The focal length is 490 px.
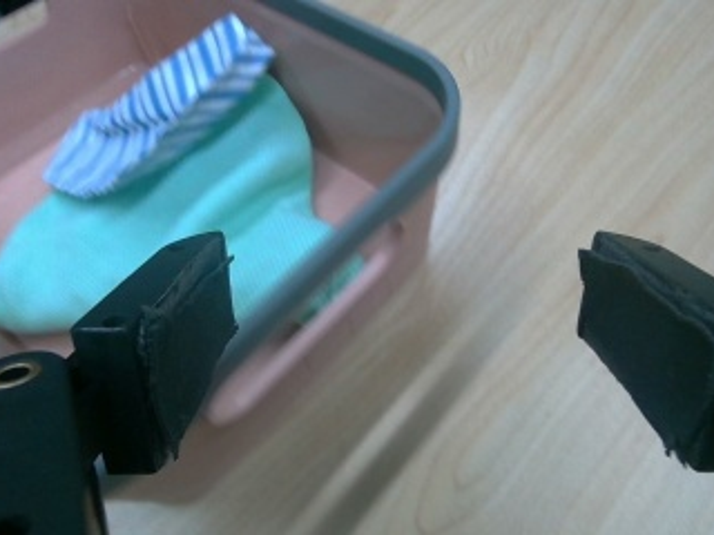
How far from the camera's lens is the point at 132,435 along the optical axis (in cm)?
7.4

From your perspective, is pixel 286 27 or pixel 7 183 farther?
pixel 7 183

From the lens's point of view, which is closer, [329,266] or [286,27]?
[329,266]

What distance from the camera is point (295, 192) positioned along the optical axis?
24.2 cm

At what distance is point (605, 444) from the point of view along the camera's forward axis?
18.5 centimetres

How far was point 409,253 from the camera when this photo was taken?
0.214 m

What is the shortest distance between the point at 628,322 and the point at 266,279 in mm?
159

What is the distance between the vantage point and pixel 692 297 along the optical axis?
7.4cm

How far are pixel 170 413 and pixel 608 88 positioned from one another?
304 mm

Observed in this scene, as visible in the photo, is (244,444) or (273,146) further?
(273,146)

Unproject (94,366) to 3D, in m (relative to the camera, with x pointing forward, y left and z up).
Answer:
(0.071, 0.038, -0.014)

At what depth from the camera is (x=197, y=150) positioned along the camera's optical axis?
228 millimetres

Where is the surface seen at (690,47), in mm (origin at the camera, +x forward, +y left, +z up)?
(296, -211, 139)

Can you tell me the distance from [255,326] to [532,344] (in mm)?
130

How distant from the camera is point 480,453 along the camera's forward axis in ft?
0.620

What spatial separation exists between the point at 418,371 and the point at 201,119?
0.148 metres

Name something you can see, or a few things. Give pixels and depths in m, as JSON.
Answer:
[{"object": "teal sock", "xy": [213, 210], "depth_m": 0.220}, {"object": "striped sock", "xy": [155, 105], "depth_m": 0.238}]

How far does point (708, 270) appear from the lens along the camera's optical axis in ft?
0.715
